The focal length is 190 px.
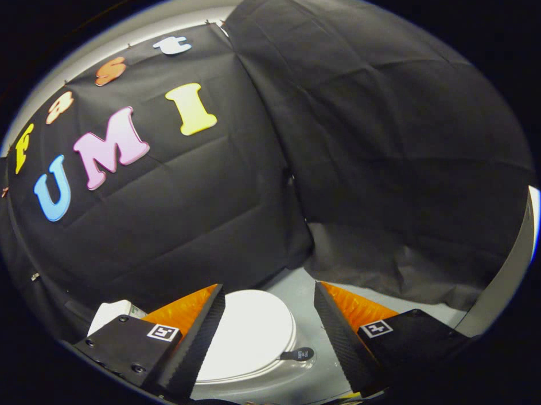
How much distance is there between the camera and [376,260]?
0.731m

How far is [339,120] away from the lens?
60.7 cm

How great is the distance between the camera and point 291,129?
2.614 feet

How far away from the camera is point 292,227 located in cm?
102.9

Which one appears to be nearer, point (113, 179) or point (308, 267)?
point (113, 179)

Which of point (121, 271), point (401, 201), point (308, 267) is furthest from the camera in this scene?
point (308, 267)

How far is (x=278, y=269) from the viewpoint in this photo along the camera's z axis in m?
0.998

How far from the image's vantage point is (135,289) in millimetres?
666

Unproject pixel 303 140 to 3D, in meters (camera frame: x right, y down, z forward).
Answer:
(0.148, -0.321, 0.789)

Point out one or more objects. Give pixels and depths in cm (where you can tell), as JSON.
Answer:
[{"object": "round white toilet lid", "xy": [250, 334]}, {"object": "grey floor", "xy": [300, 294], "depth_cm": 86.3}]

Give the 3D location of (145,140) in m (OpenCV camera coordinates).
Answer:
(-0.537, -0.314, 0.640)

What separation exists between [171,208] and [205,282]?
0.441m

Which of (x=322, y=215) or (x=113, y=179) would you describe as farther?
(x=322, y=215)

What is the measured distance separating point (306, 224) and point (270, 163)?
47.6cm

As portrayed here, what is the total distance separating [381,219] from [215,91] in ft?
3.288

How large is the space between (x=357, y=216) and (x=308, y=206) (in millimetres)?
294

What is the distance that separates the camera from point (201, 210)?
769 millimetres

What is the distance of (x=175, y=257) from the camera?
2.417ft
